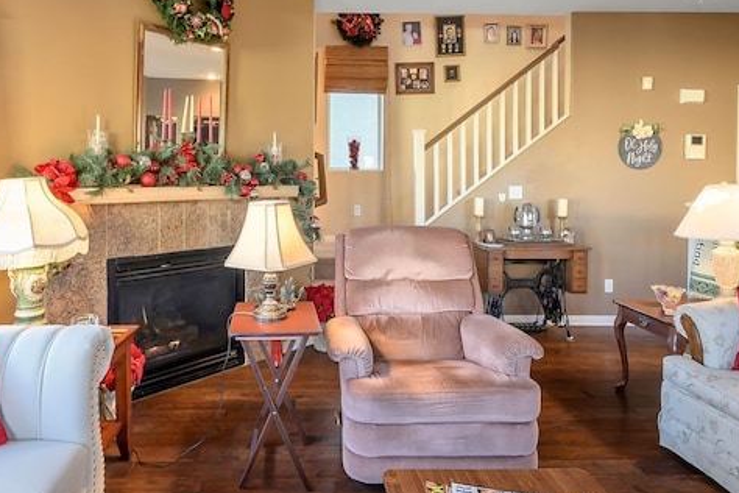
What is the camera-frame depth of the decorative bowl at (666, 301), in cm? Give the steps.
Edge pixels: (651, 290), (685, 290)
Physical size across the view ≈ 18.4 cm
Size in the image = 685 - 651 = 34 px
Focal length ≈ 500 px
Distance from the camera = focal length · physical size / size in the image = 500 · 18.4 / 34 = 270.6 cm
